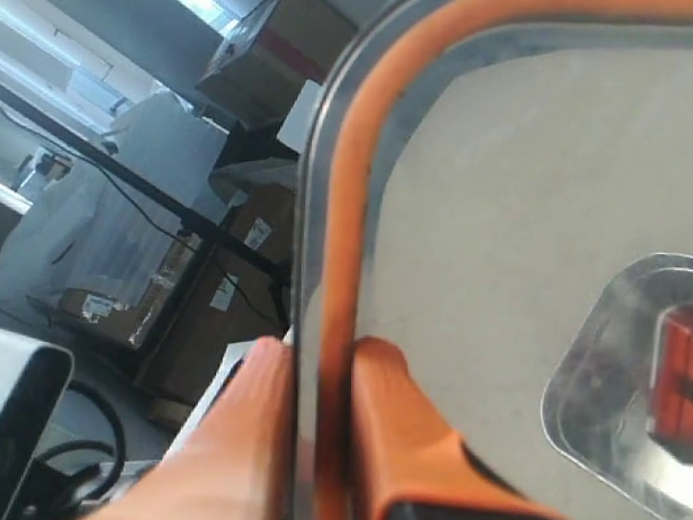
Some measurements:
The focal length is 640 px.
The distance between the camera and the surface at (342, 435) comes out to 0.11 m.
The actual distance between the surface at (67, 54) and the surface at (282, 330) is close to 3.02 m.
The distance between the camera and the surface at (282, 330) comes out to 1.72 m.
The surface at (261, 499) lies at roughly 0.07 m from the camera.
